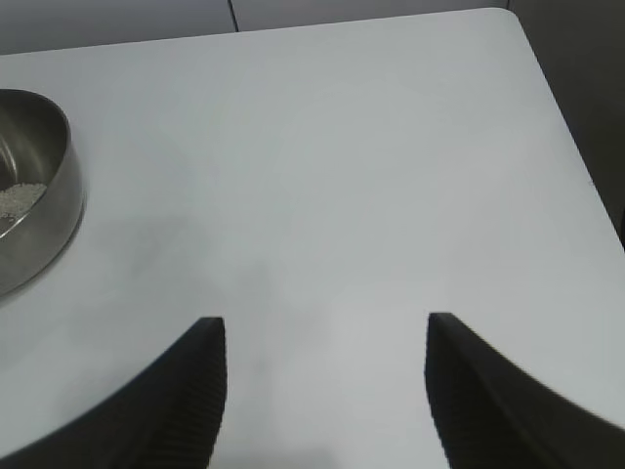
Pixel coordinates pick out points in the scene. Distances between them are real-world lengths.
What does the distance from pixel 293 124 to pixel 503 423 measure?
0.45 m

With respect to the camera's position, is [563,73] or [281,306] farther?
[563,73]

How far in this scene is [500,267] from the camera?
1.228 ft

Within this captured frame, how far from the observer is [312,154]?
18.66 inches

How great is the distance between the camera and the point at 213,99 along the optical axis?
54.8 centimetres

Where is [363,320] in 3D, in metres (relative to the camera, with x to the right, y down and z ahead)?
(0.034, 0.069, 0.353)

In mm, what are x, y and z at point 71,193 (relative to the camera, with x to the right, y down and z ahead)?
(-192, -23, 397)

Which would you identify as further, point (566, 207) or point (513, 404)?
point (566, 207)

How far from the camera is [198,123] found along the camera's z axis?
0.52 metres

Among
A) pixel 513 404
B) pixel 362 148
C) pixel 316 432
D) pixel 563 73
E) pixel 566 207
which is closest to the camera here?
pixel 513 404

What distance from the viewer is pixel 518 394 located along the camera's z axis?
8.2cm

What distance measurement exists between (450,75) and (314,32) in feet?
0.61

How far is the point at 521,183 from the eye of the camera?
0.43m

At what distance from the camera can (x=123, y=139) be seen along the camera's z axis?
511mm

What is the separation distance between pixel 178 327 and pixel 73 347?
0.07 m

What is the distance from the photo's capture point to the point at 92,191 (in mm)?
463

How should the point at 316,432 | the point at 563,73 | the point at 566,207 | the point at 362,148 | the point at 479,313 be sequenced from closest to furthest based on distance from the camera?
the point at 316,432, the point at 479,313, the point at 566,207, the point at 362,148, the point at 563,73

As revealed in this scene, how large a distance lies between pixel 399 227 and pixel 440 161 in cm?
8.8

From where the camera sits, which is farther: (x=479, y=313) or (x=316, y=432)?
(x=479, y=313)

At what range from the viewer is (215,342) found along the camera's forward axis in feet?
0.36

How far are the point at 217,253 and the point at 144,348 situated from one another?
0.298 feet

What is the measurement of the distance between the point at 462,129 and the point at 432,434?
0.29 m

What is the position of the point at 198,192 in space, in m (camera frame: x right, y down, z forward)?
(-0.105, -0.028, 0.451)
